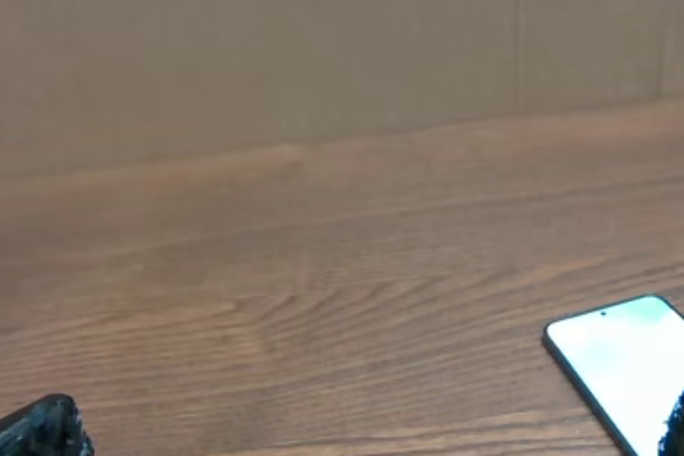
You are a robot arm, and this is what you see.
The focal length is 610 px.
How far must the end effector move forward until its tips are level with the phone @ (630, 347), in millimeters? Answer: about 187 millimeters
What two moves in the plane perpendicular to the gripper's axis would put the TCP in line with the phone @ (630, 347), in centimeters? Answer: 12.9 centimeters right, 13.2 centimeters down
